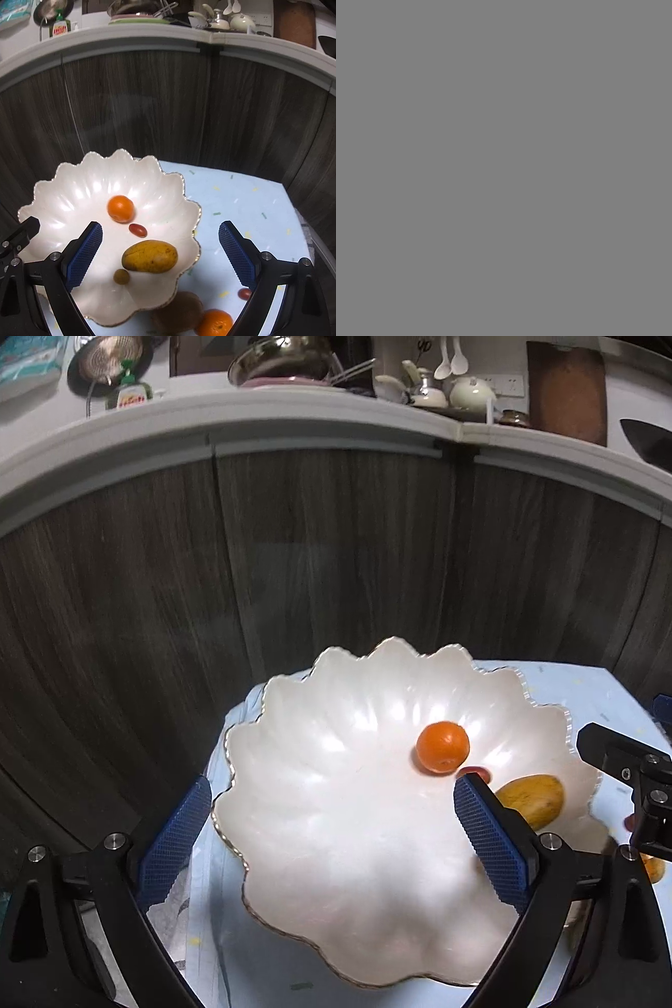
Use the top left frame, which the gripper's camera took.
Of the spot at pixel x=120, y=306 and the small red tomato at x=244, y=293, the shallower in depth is the spot at pixel x=120, y=306.
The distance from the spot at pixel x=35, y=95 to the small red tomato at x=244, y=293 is 57.5cm.
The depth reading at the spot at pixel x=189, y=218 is 20.9cm.
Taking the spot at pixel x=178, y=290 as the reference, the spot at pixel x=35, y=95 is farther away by 8.5cm.
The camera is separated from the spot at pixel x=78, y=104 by 34.3cm.
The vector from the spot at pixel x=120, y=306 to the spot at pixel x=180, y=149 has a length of 55.8cm.
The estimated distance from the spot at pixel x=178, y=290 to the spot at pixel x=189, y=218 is 10.8cm.
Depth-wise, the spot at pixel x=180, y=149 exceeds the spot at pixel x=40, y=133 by 30.0cm.
